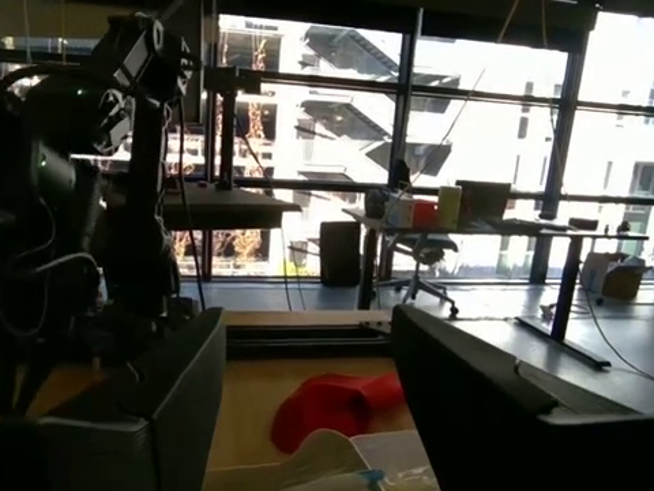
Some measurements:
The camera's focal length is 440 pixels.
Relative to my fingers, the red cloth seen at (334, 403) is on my right.
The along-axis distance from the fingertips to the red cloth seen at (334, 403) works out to 27.1 centimeters.
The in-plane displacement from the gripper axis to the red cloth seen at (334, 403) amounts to 5.0 centimeters to the right and 25.7 centimeters down.
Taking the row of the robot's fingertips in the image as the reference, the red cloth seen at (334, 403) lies below it.
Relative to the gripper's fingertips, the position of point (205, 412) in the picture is lower.
